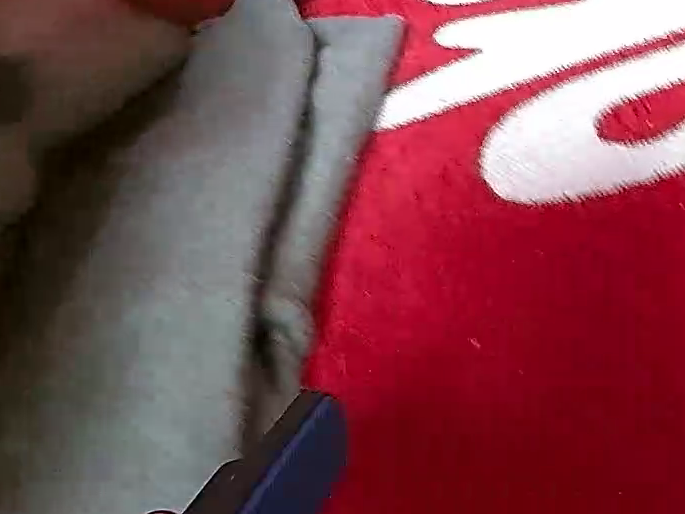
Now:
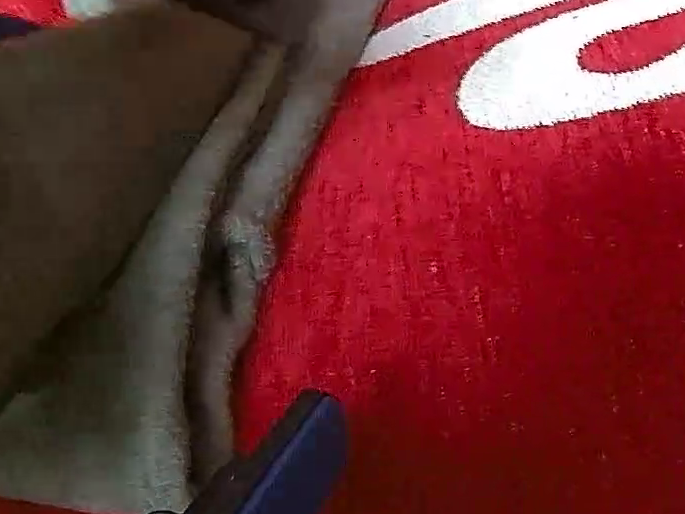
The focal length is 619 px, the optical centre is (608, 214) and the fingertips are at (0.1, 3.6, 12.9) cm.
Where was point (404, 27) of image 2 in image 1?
[418, 89]
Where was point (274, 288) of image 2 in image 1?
[314, 357]
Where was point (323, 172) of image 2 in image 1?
[354, 247]
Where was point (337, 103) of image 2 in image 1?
[359, 172]
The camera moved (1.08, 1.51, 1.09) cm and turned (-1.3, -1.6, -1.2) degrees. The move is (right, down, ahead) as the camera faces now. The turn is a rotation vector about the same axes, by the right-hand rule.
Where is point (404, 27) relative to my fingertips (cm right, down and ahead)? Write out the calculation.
Match in image 1: (418, 89)
Lens distortion: too large to triangulate
Estimated depth ≈ 20.9 cm
Right of the camera ≈ -7.4 cm
Down from the camera ≈ -6.8 cm
Offset = (right, down, depth) − fingertips = (-7.4, -6.8, 20.9) − (0.1, 3.6, 12.9) = (-7.5, -10.4, 8.0) cm
Between the fingers? no
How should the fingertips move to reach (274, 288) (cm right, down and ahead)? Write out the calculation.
Match in image 1: (314, 357)
Lens distortion: too large to triangulate
Estimated depth ≈ 14.2 cm
Right of the camera ≈ -8.6 cm
Down from the camera ≈ 1.9 cm
Offset = (right, down, depth) − fingertips = (-8.6, 1.9, 14.2) − (0.1, 3.6, 12.9) = (-8.7, -1.7, 1.3) cm
Between the fingers? no
